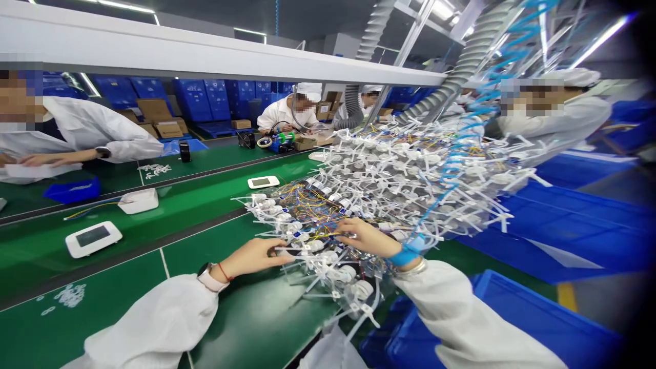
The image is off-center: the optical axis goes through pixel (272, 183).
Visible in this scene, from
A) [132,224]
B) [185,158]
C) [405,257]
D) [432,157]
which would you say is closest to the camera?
[405,257]

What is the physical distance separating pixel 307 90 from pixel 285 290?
1318 mm

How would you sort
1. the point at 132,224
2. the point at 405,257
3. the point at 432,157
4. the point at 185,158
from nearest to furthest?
the point at 405,257 < the point at 432,157 < the point at 132,224 < the point at 185,158

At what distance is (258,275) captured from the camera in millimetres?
342

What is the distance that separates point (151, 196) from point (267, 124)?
1.124m

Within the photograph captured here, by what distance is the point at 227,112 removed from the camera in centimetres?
456.6

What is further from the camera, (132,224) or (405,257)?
(132,224)

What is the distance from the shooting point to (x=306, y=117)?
4.382 feet

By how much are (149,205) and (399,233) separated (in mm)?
750

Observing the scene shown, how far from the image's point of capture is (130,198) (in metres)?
0.553

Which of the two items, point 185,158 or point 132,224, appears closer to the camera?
point 132,224

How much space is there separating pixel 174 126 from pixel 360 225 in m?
3.810

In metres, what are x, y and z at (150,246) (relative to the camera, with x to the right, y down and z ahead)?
(-0.316, 0.216, 0.415)

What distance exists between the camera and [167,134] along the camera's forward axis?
300.6 centimetres

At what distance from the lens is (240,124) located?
11.699 ft

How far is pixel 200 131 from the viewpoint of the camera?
468.8 centimetres

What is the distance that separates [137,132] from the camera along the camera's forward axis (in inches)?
27.37

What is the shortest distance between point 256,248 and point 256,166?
0.594m

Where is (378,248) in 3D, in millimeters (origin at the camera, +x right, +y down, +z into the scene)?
(190, 154, 286)

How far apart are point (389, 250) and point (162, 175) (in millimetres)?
868

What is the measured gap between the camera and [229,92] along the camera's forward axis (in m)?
4.133

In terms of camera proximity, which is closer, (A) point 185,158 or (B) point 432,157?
(B) point 432,157

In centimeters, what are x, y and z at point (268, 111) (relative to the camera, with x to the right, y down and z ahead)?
(-2.7, -75.0, 123.9)
